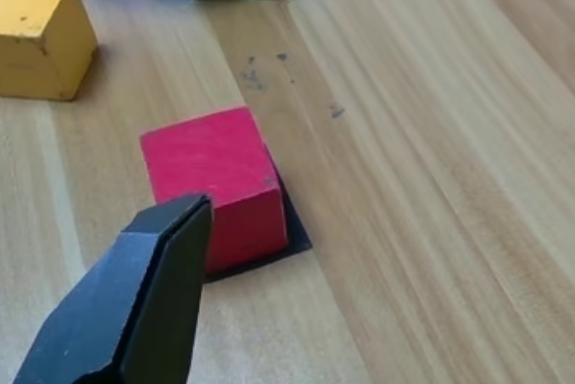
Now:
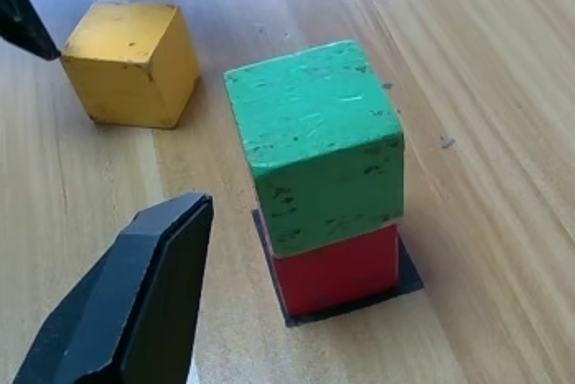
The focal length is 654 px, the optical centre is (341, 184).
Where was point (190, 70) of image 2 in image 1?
[87, 42]
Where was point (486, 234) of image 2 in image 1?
[371, 197]
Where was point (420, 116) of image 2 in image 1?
[313, 86]
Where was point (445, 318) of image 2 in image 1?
[331, 275]
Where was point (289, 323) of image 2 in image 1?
hidden
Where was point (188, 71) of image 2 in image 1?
[85, 44]
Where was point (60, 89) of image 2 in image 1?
out of view
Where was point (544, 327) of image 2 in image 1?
[419, 280]
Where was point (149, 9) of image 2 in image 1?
out of view
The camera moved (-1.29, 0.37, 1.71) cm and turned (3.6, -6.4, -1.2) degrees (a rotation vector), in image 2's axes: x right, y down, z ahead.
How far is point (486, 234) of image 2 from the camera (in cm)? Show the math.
Same point in image 1: (371, 197)
Lens distortion: small
Corrected for the turn = (371, 197) rotated by (-3.6, 6.4, 1.2) degrees = (444, 240)
Parallax in x = 444 - 486 = -42 px
Pixels from centre = 444 - 341 = 103 px
Depth = (focal length × move right - pixels from centre × move ahead) / parallax = (654 × (-1.29) - 103 × 1.71) / (-42) = (-843.66 - 176.13) / (-42) = -1019.79 / (-42) = 24.3 cm
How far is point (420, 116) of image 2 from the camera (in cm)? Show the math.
Same point in image 1: (313, 86)
Lens distortion: small
Corrected for the turn = (313, 86) rotated by (-3.6, 6.4, 1.2) degrees = (388, 128)
Parallax in x = 388 - 420 = -32 px
Pixels from centre = 388 - 341 = 47 px
Depth = (focal length × move right - pixels from centre × move ahead) / parallax = (654 × (-1.29) - 47 × 1.71) / (-32) = (-843.66 - 80.37) / (-32) = -924.03 / (-32) = 28.9 cm
